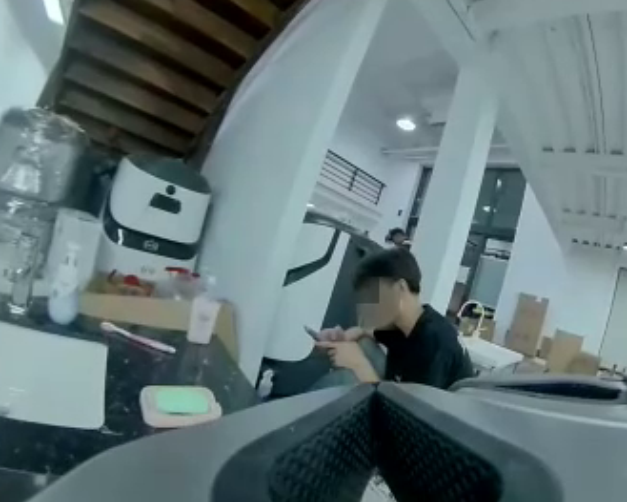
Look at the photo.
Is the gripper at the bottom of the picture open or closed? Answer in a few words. Closed, with the tips together.
whats closer to the camera pixel (435, 306) or pixel (128, 310)
Tell me briefly. Pixel (128, 310) is in front.
Judging by depth only, is pixel (353, 58) nearer to the viewer than pixel (485, 35)? Return a boolean. true
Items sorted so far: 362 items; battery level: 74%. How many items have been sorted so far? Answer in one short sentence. So far, 362 items have been sorted.
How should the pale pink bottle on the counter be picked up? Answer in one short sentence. Grip it gently around the middle of its body and keep it upright as you lift.
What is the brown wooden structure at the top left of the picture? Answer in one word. Stairs
How far is the point at (180, 407) from where the picture was taken? Tell me briefly. Around 1.4 feet.
